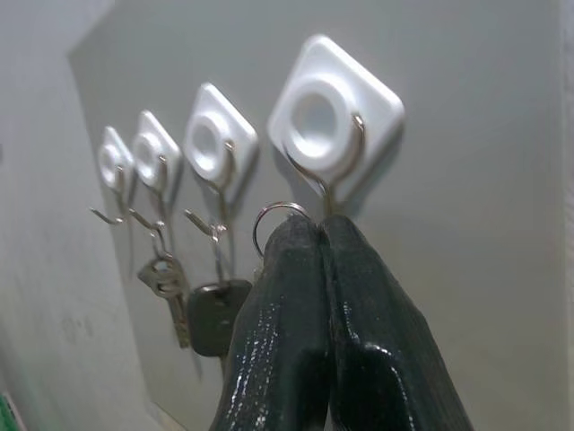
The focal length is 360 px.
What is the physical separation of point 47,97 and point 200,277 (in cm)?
26.5

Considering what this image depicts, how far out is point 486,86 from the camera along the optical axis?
0.087 m

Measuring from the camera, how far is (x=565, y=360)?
0.290 ft

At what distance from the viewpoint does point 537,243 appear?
0.087m

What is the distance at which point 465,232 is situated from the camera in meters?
0.098

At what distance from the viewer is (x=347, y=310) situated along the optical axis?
0.063 metres

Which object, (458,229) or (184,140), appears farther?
(184,140)

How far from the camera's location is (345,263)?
72 mm

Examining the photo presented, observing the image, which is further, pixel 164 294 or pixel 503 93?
pixel 164 294

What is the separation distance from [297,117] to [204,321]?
9.5 centimetres

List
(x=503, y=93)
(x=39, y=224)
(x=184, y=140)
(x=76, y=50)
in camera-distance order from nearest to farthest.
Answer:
1. (x=503, y=93)
2. (x=184, y=140)
3. (x=76, y=50)
4. (x=39, y=224)

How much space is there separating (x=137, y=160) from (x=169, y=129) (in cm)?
3.1

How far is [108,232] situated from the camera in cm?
29.3

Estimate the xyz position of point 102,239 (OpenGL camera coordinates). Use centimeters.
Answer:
(-15.9, -2.4, -30.8)

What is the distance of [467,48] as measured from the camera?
0.088 m

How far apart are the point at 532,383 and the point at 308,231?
0.071 m

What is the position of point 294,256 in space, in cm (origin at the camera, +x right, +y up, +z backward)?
(0.1, -0.9, -7.3)

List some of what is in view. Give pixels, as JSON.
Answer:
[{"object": "key ring", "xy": [279, 214]}]
